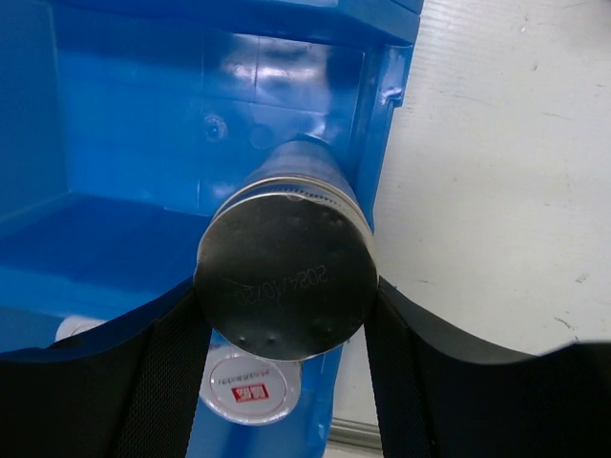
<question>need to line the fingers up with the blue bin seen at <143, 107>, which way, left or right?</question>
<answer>left</answer>
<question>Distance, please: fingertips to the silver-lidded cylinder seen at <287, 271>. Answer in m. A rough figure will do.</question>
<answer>0.03</answer>
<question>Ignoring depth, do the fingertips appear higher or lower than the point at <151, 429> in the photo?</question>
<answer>higher</answer>
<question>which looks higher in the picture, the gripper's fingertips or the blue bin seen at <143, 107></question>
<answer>the blue bin seen at <143, 107></answer>
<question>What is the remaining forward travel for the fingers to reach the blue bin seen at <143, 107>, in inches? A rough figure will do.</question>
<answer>6</answer>
